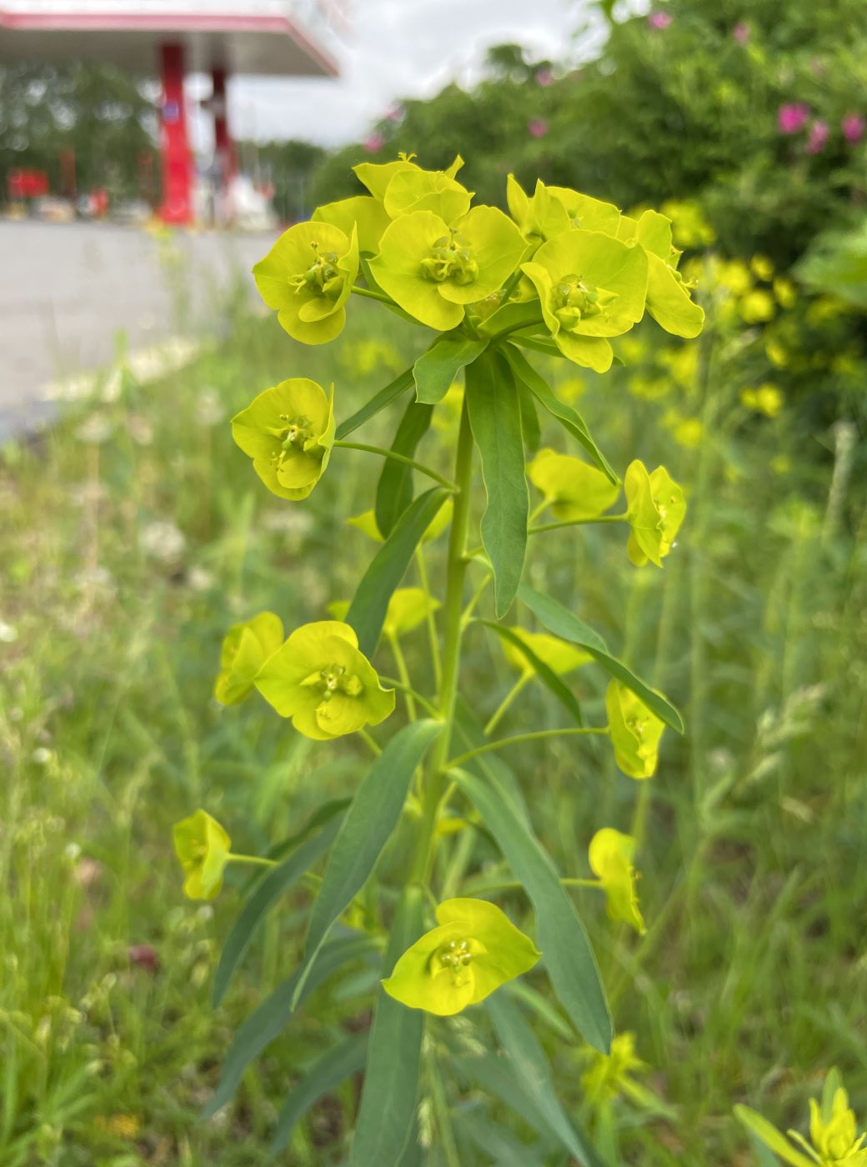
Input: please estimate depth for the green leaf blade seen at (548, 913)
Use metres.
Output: 0.301
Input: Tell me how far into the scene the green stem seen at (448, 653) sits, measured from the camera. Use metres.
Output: 0.320
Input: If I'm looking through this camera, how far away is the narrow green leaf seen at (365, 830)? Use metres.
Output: 0.294
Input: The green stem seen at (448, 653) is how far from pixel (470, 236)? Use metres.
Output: 0.099
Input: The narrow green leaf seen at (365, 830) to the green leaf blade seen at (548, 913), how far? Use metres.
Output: 0.044
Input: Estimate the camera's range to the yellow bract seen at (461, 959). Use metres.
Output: 0.287
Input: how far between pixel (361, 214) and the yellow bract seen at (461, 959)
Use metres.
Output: 0.152
